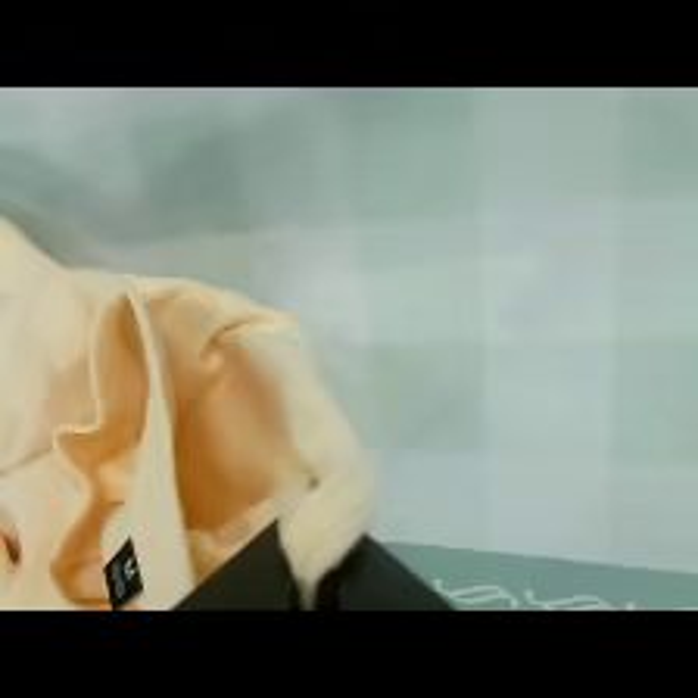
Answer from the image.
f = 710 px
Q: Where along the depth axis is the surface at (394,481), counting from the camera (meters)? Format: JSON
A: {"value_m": 0.282}
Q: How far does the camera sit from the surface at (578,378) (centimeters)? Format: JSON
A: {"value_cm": 23.6}
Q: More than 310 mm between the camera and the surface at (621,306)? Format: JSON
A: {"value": false}
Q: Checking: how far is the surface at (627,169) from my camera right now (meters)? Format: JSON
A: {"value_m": 0.201}
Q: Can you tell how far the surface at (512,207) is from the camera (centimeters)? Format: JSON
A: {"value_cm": 21.7}
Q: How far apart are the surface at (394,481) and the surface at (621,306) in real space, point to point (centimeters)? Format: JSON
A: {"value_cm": 10.7}
